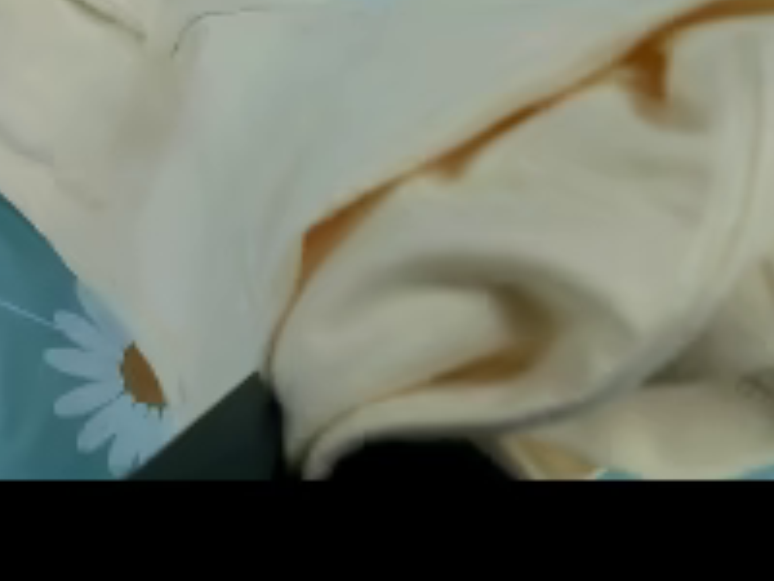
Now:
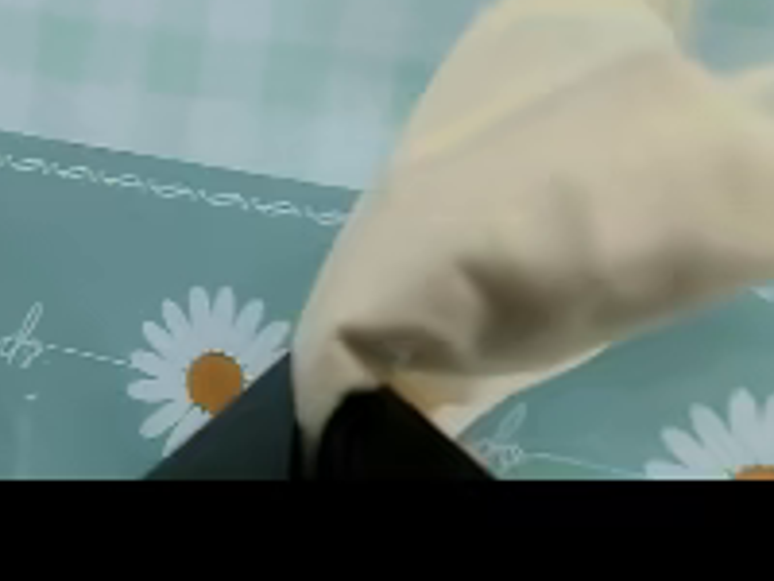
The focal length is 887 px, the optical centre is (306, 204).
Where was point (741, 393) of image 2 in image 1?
out of view
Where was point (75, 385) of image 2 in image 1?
out of view
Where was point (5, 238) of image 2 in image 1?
out of view
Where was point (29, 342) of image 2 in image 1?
out of view
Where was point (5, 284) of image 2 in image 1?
out of view
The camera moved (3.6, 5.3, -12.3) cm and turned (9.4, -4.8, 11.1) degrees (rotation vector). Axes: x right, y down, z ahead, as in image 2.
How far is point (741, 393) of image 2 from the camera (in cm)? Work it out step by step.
Same point in image 1: out of view, so can't triangulate
Estimated depth ≈ 46.7 cm
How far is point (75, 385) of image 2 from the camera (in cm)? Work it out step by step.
Same point in image 1: out of view, so can't triangulate
Estimated depth ≈ 57.7 cm
